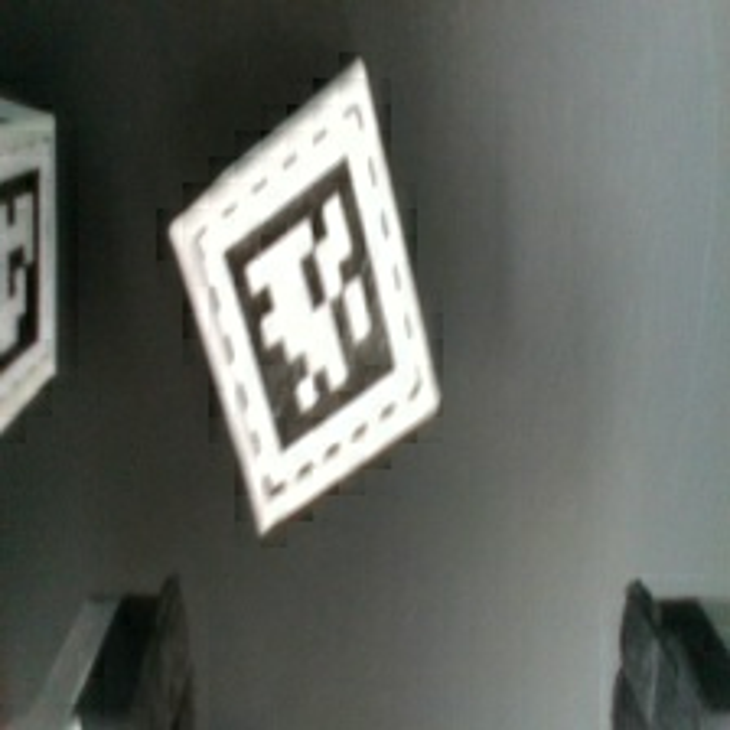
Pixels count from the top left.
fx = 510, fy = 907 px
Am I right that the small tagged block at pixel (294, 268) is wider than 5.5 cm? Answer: Nope
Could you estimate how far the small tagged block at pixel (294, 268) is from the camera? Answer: 7.7 cm
